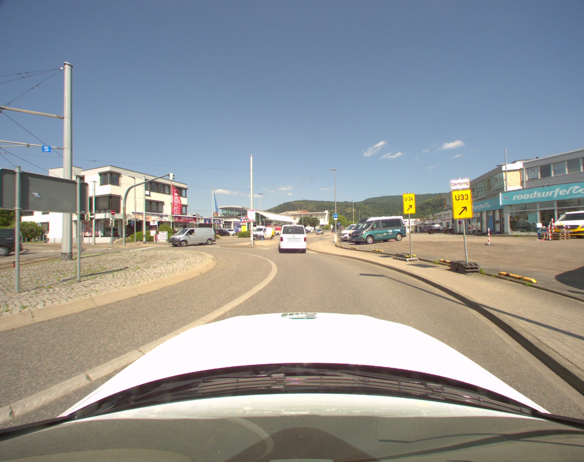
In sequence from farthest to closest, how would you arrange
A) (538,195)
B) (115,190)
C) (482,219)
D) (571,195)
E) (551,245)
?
(115,190)
(482,219)
(538,195)
(571,195)
(551,245)

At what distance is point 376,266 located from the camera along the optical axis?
929 cm

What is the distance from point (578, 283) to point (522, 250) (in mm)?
6282

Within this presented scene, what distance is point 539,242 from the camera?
1202 centimetres

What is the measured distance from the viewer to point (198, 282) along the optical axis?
6009 mm

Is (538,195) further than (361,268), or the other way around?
(538,195)

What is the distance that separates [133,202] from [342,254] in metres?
31.9

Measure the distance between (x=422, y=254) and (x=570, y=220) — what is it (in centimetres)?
1348

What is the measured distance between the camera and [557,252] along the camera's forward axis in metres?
9.07

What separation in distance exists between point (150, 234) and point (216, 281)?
31.3m

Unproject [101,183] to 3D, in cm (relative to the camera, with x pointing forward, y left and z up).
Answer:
(3382, 3011, 703)

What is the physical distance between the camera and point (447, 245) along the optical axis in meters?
12.7

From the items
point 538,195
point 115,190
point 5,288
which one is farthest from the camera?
point 115,190

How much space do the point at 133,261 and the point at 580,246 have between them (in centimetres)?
2024

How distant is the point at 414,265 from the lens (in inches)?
341

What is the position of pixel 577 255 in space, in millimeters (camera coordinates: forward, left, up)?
(8308, -10685, -952)

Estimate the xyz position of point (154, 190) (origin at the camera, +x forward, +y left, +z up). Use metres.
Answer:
(42.93, 27.81, 7.56)

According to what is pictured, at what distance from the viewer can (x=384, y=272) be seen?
7859mm

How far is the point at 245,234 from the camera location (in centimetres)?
4076

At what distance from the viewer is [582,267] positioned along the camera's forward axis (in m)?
6.46

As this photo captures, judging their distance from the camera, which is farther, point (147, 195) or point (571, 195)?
point (147, 195)

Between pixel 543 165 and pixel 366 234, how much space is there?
3558 cm

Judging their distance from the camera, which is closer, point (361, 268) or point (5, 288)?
point (5, 288)
